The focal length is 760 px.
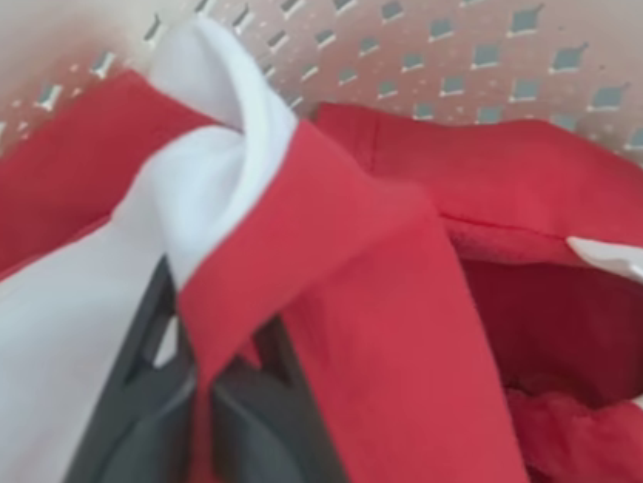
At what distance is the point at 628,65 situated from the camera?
17.4cm

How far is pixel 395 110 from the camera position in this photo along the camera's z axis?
0.209 metres

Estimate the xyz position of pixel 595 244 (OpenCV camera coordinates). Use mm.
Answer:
(57, 1, 167)

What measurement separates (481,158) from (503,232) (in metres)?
0.020

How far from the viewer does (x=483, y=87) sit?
0.642 feet

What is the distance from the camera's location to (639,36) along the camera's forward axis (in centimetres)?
16.7

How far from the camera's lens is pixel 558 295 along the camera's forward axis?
179 millimetres

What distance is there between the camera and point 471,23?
0.597ft

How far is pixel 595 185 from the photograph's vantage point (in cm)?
17.5

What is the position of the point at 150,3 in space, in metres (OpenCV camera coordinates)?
(-0.031, -0.043, 0.134)

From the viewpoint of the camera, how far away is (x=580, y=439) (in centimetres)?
15.3

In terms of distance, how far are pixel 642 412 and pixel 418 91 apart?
96 mm

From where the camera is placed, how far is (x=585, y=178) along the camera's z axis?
0.577 ft

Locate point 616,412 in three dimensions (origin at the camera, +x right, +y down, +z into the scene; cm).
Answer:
(5.5, 3.3, 15.2)
